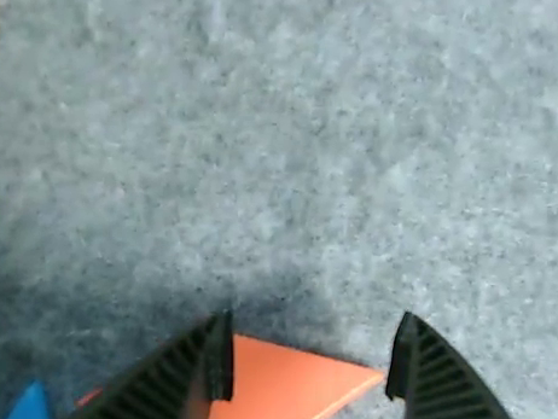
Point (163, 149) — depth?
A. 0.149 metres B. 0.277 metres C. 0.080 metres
A
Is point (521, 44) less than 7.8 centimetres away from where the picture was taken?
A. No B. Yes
A
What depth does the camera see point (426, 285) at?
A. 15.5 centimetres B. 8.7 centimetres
A
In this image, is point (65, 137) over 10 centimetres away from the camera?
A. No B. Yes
B
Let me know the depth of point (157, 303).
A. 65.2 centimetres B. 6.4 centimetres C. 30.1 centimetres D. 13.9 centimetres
D
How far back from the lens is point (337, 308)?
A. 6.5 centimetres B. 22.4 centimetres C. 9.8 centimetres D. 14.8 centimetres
D
